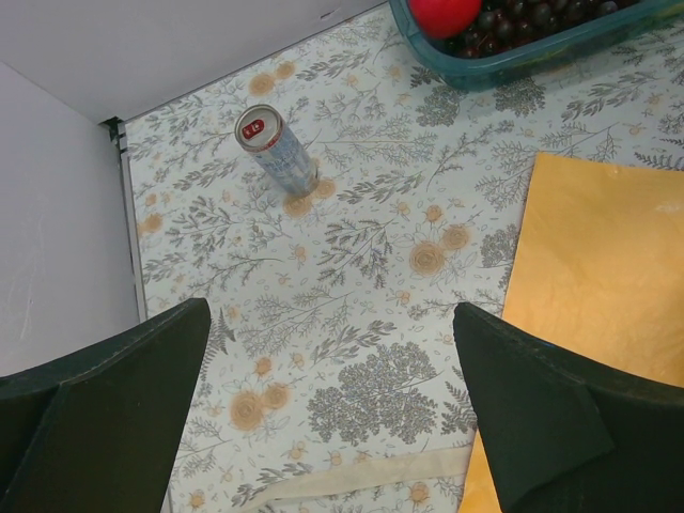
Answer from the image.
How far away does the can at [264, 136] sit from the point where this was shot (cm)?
Depth: 43cm.
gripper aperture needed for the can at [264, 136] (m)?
I'd estimate 0.05m.
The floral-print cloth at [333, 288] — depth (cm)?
Approximately 51cm.
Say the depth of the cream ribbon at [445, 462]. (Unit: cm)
Looks like 43cm.
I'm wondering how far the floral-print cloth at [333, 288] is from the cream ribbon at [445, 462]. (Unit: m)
Approximately 0.22m.
